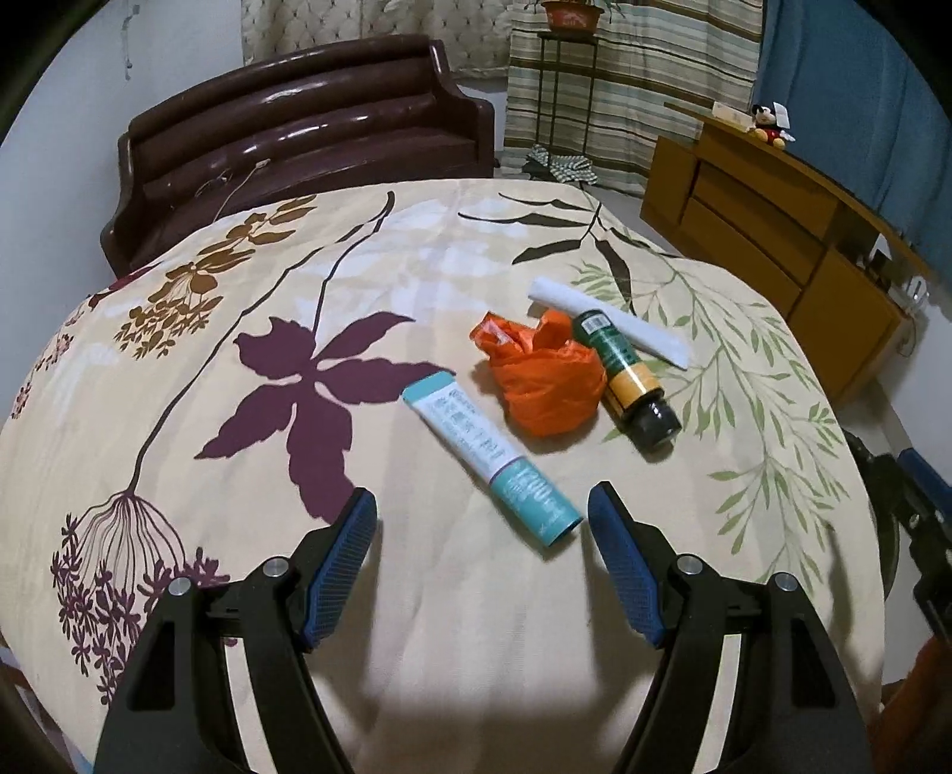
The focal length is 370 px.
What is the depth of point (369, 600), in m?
0.108
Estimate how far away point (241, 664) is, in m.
0.085
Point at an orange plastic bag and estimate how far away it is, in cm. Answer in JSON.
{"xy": [550, 377], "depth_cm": 13.2}
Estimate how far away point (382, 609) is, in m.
0.107
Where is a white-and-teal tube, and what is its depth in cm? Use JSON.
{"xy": [438, 399], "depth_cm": 15.1}
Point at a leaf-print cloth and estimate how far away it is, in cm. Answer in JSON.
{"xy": [477, 649], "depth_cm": 10.0}
